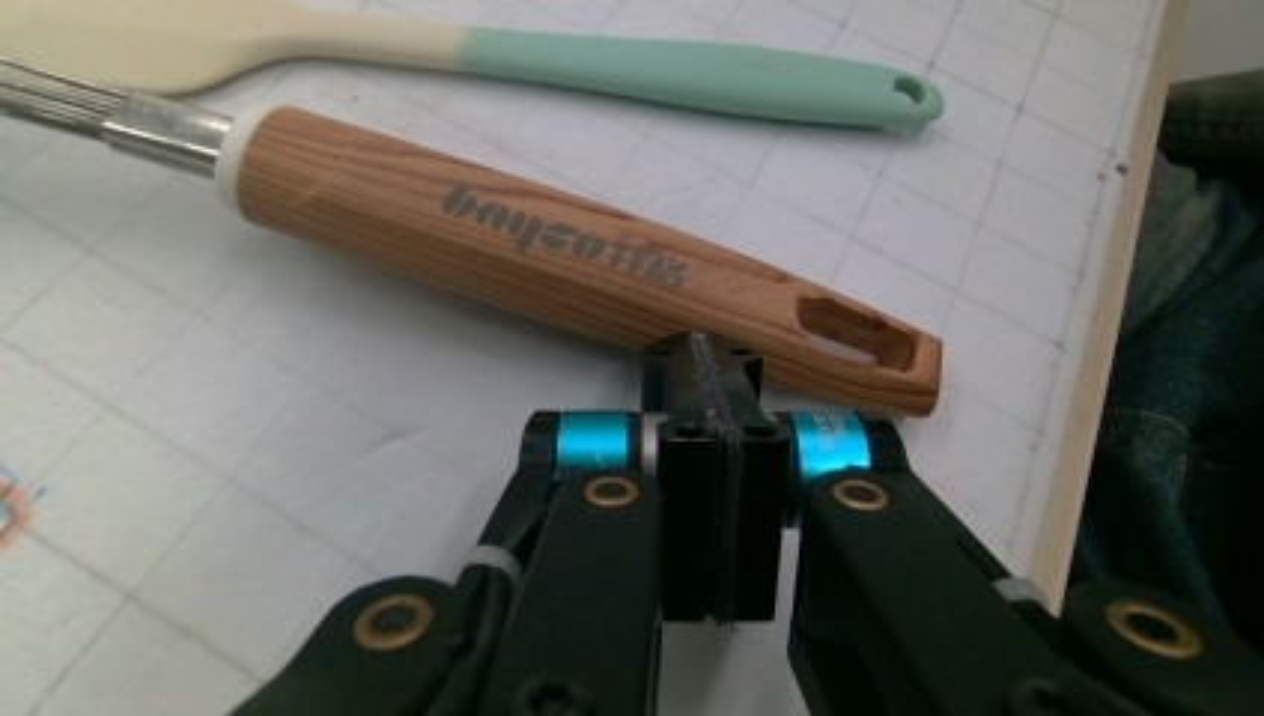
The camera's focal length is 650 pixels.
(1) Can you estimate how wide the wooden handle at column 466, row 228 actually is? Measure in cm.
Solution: 2 centimeters
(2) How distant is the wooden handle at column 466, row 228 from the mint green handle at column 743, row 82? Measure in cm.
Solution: 7 centimeters
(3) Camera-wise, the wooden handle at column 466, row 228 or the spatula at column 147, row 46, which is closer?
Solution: The wooden handle
